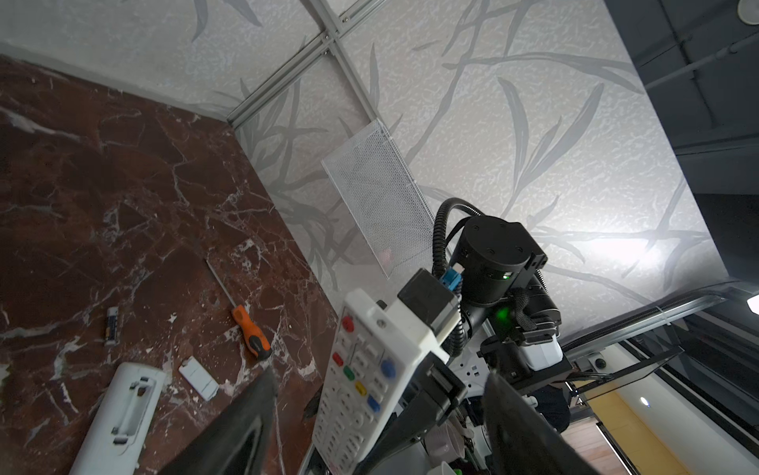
### How far ahead along the tool axis is the lifted remote at (360, 390) from the TCP? A rough figure will do.
approx. 0.04 m

